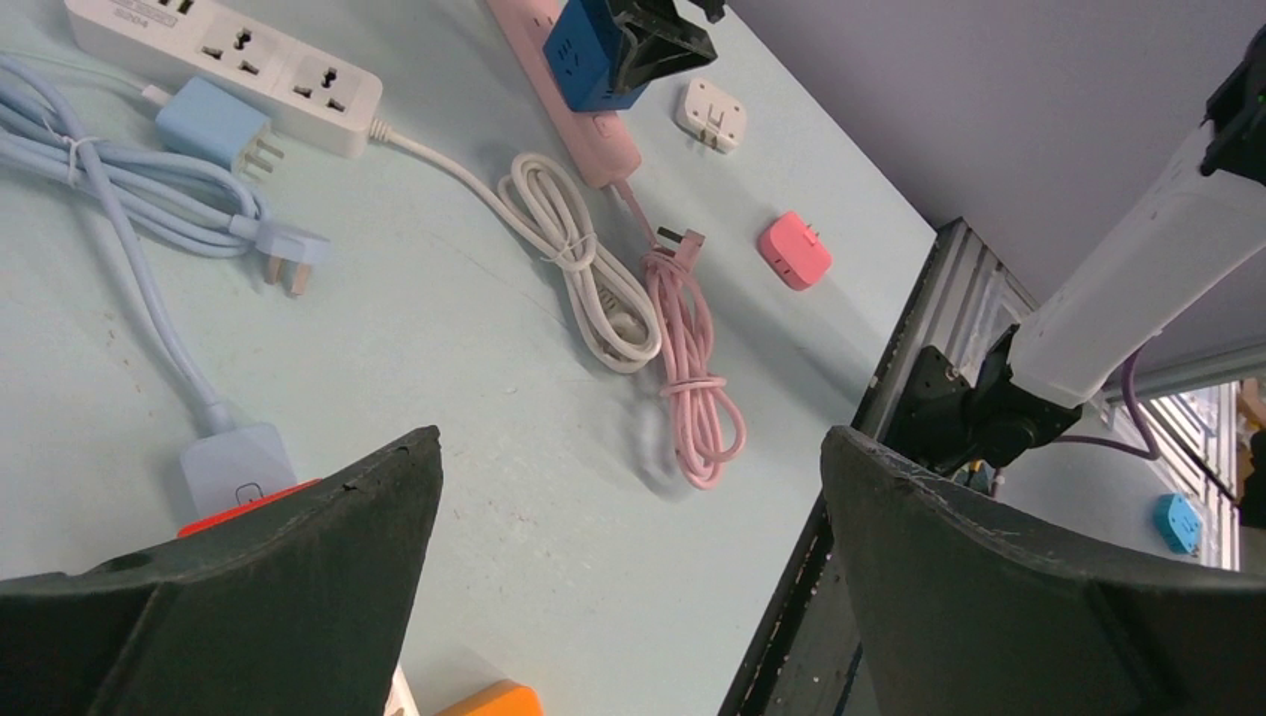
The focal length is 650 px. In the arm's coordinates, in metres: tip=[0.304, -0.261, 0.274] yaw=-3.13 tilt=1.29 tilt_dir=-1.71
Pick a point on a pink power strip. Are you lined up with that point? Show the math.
Pink power strip: pixel (603, 152)
Going straight down, the gripper lands at: (422, 547)
Error right in the picture ~ 0.095 m
Error up in the picture ~ 0.296 m
Picture right, in the arm's axes = (cos(yaw), sin(yaw)) = (cos(-3.13), sin(-3.13)) = (-1.000, -0.012)
Picture up, in the arm's axes = (-sin(yaw), cos(yaw)) = (0.012, -1.000)
Move = error right * picture right + error up * picture up = 0.095 * (-1.000, -0.012) + 0.296 * (0.012, -1.000) = (-0.091, -0.297) m
Goal = tip + move = (0.304, -0.261) + (-0.091, -0.297) = (0.213, -0.558) m
Distance to move = sqrt((-0.091)**2 + (-0.297)**2) = 0.311 m
Lined up (within 0.02 m)? 0.311 >= 0.02, so no
